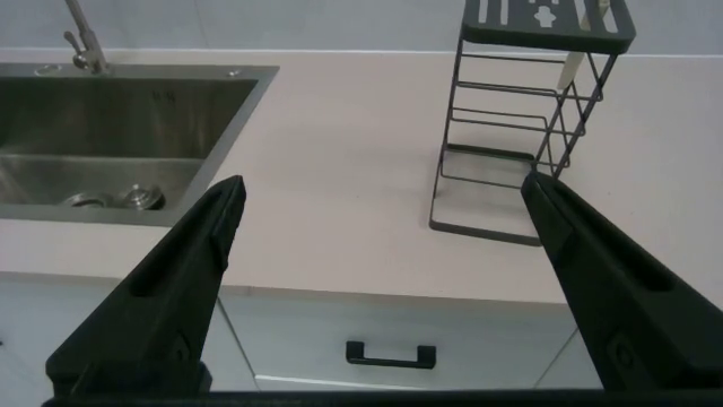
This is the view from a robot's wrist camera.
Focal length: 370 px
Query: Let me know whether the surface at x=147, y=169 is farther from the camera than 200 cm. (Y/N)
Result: N
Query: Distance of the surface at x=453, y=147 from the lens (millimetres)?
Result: Approximately 493 mm.
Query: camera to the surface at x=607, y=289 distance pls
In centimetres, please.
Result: Roughly 8.5 cm from the viewpoint.
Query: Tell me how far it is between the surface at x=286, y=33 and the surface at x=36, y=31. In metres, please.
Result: Approximately 0.525 m.
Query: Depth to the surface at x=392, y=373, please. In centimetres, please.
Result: Close to 48.1 cm.
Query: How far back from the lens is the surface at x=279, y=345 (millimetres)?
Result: Close to 445 mm.
